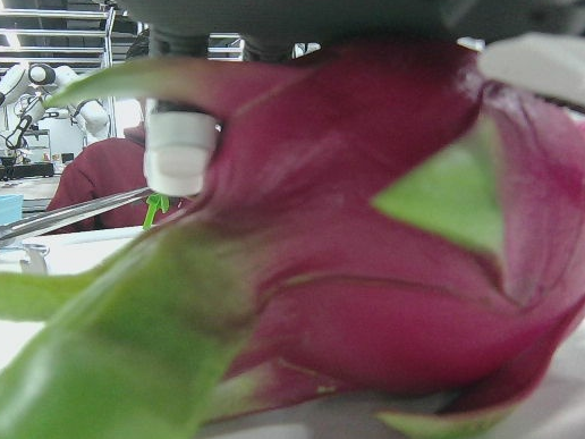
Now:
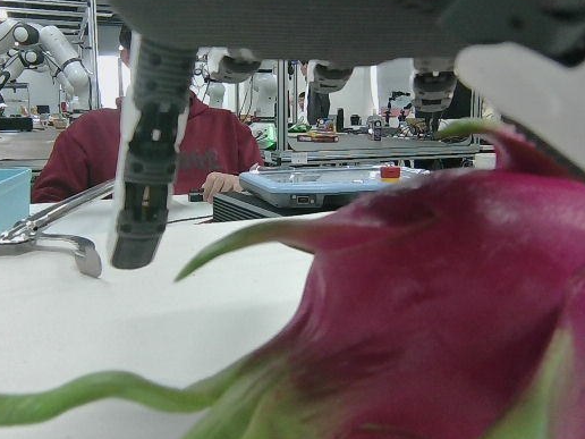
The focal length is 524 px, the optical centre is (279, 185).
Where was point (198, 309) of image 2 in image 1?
hidden
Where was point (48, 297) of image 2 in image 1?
out of view
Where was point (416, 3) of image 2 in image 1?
on the gripper
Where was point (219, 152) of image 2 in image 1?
hidden
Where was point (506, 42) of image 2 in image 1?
on the gripper
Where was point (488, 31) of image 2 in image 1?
on the gripper
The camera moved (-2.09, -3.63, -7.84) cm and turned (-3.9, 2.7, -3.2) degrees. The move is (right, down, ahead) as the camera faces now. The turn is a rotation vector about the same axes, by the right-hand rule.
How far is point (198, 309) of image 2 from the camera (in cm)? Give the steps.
Match in image 1: hidden, so can't triangulate
Depth ≈ 31.4 cm
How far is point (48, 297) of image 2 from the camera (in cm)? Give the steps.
Match in image 1: out of view, so can't triangulate
Depth ≈ 33.4 cm
